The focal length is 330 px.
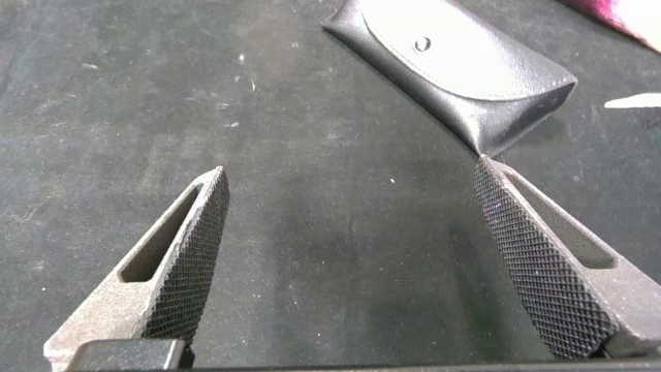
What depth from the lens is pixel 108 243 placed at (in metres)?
0.196

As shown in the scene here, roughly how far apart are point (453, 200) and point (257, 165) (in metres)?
0.126

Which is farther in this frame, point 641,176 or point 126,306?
point 641,176

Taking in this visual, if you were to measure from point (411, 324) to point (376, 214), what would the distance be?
6.4 cm

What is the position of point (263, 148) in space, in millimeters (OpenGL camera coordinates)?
(-40, 24, -220)

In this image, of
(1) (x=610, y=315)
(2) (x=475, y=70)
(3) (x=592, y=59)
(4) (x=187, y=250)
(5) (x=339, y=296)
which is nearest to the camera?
(1) (x=610, y=315)

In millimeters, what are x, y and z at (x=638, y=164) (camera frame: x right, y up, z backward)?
(209, 13, -219)

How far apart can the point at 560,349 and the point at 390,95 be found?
0.189 m

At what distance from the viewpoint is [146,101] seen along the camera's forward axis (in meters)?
0.234

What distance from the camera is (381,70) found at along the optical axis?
0.793ft

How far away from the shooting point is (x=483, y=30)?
0.214 m

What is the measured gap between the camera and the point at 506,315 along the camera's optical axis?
182mm

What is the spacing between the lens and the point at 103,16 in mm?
266

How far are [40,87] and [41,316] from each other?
162mm

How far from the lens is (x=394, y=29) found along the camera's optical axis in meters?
0.229

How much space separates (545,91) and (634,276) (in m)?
0.160

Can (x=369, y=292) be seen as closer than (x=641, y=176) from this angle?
Yes

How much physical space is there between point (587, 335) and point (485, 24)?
0.206 m

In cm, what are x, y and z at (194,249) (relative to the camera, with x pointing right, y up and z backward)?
(-3.7, -1.8, -9.4)

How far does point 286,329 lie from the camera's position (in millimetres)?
179

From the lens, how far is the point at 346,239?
0.649ft

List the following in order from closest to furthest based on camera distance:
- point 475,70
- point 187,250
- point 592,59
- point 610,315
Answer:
1. point 610,315
2. point 187,250
3. point 475,70
4. point 592,59

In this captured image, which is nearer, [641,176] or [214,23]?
[641,176]
